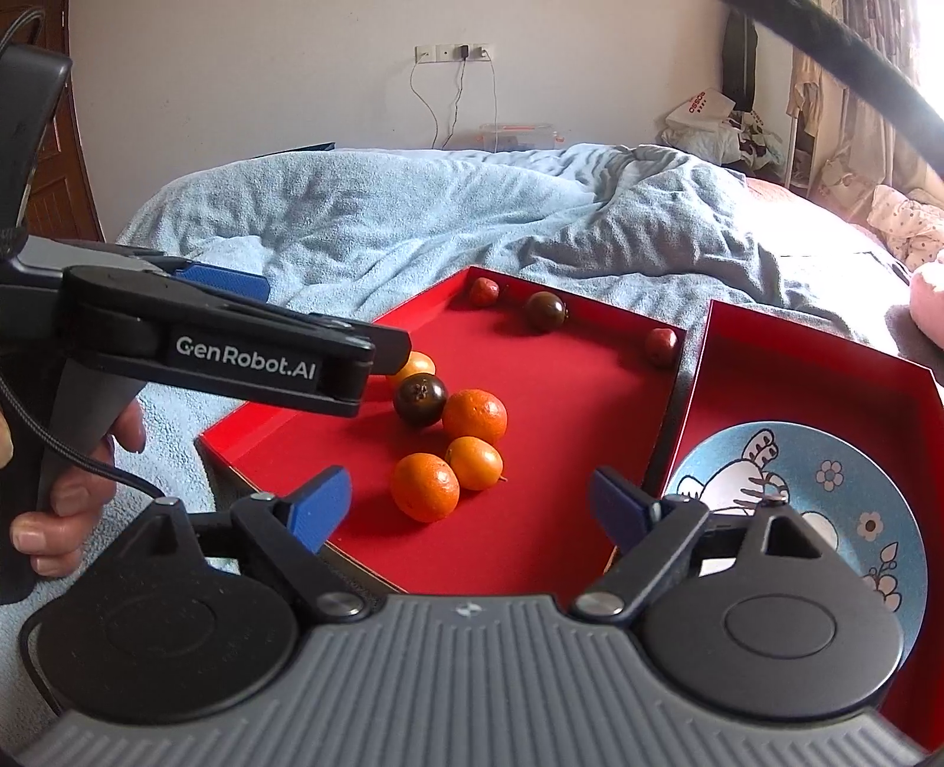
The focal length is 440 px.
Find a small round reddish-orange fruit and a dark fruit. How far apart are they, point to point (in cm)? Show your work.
Small round reddish-orange fruit: at (424, 485), depth ≈ 22.6 cm
Dark fruit: at (420, 397), depth ≈ 28.3 cm
Gap across the image ≈ 4.4 cm
Depth gap = 28.3 - 22.6 = 5.7 cm
Distance = √(gap across the image² + depth gap²) = √(4.4² + 5.7²) = 7.2 cm
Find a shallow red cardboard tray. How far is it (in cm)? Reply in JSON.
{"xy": [584, 400], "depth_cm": 33.6}
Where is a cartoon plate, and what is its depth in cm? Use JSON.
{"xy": [841, 491], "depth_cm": 21.7}
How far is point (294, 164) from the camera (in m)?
0.498
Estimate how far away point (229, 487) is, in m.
0.233
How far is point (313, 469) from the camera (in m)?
0.266
